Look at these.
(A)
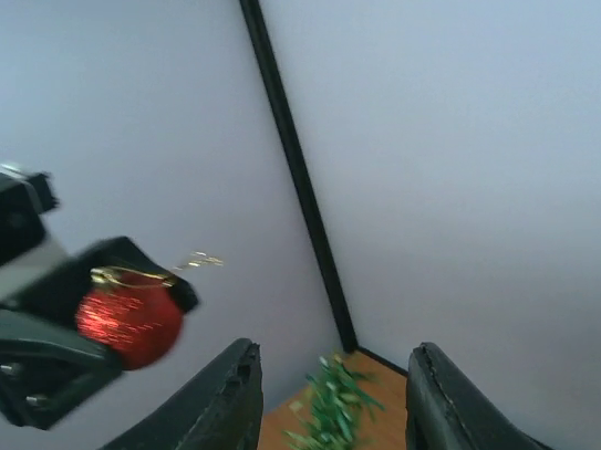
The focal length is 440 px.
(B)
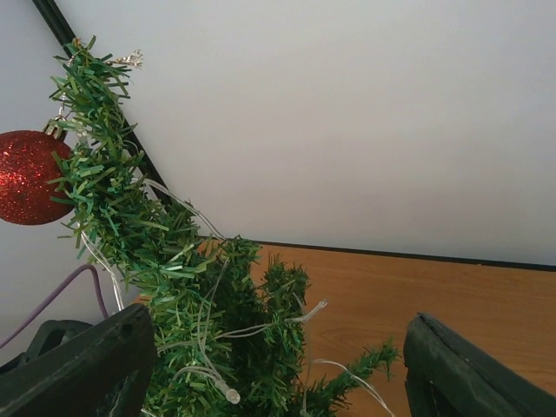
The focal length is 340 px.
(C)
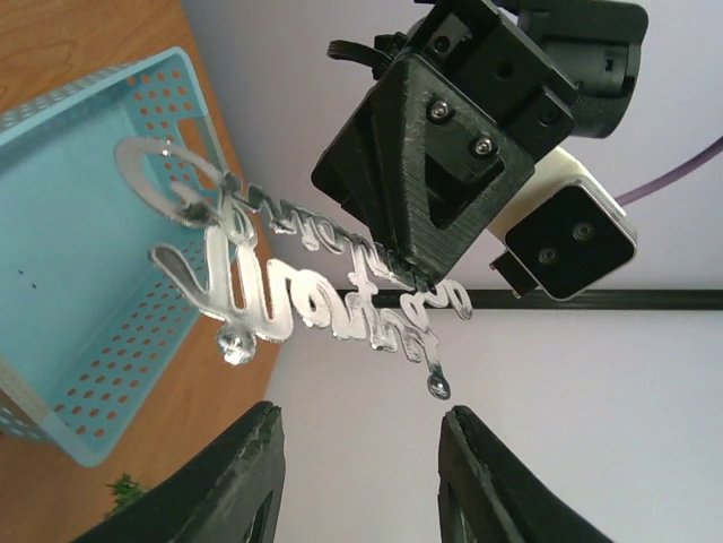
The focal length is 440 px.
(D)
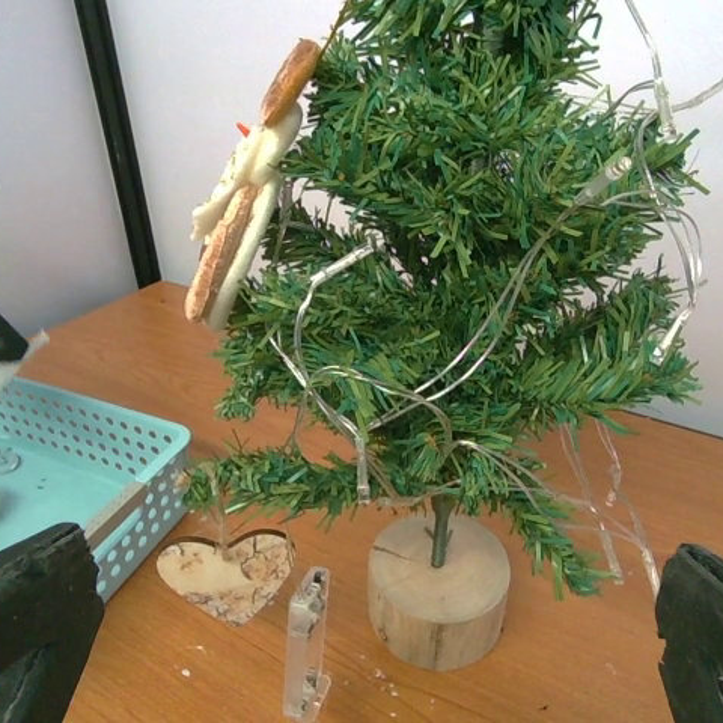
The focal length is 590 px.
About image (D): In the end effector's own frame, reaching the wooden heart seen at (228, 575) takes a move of 3 in to the left, 7 in down and 6 in forward.
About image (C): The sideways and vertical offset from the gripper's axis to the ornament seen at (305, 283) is 1 in to the left and 1 in up.
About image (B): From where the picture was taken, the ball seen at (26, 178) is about 6 in away.
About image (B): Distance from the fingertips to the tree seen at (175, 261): 5 in.
